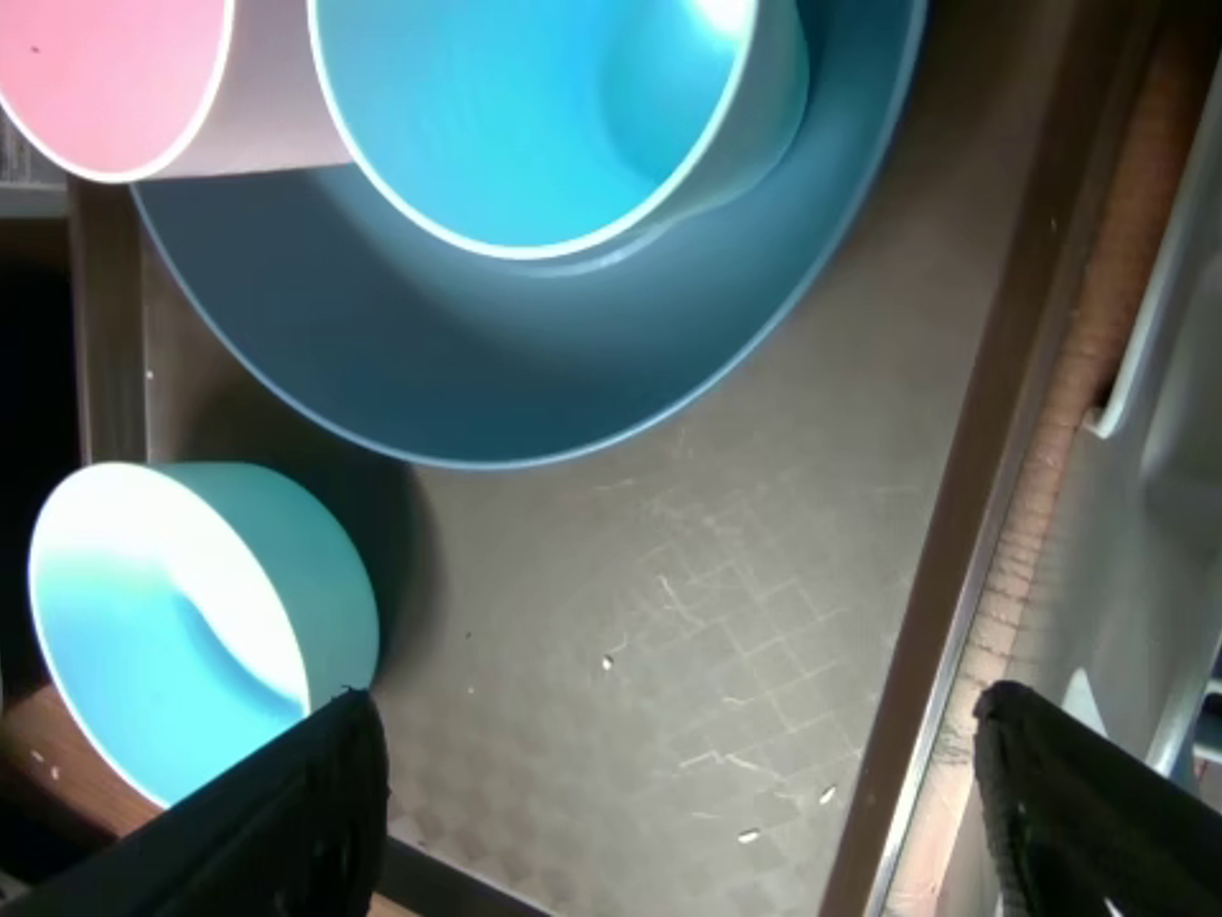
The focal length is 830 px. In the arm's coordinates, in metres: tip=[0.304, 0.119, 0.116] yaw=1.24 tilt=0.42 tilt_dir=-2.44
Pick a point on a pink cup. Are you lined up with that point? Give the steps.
Pink cup: at (148, 87)
Where the gripper would land: (845, 493)
Offset right in the image ≈ -0.134 m
Offset up in the image ≈ 0.091 m
Image right, in the arm's axes = (cos(yaw), sin(yaw)) = (cos(1.24), sin(1.24)) = (0.325, 0.946)
Image up, in the arm's axes = (-sin(yaw), cos(yaw)) = (-0.946, 0.325)
Move = offset right × image right + offset up × image up = -0.134 × (0.325, 0.946) + 0.091 × (-0.946, 0.325) = (-0.130, -0.097) m
Goal = tip + move = (0.304, 0.119) + (-0.130, -0.097) = (0.174, 0.022) m
Length of the move = √((-0.130)² + (-0.097)²) = 0.162 m
Lined up (within 0.02 m)? 0.162 ≥ 0.02, so no
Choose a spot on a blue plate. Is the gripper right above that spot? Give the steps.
Blue plate: at (477, 360)
Where the gripper would land: (845, 493)
Offset right in the image ≈ -0.096 m
Offset up in the image ≈ 0.031 m
Image right, in the arm's axes = (cos(yaw), sin(yaw)) = (cos(1.24), sin(1.24)) = (0.325, 0.946)
Image up, in the arm's axes = (-sin(yaw), cos(yaw)) = (-0.946, 0.325)
Move = offset right × image right + offset up × image up = -0.096 × (0.325, 0.946) + 0.031 × (-0.946, 0.325) = (-0.061, -0.081) m
Goal = tip + move = (0.304, 0.119) + (-0.061, -0.081) = (0.243, 0.038) m
Length of the move = √((-0.061)² + (-0.081)²) = 0.101 m
Lined up (within 0.02 m)? 0.101 ≥ 0.02, so no
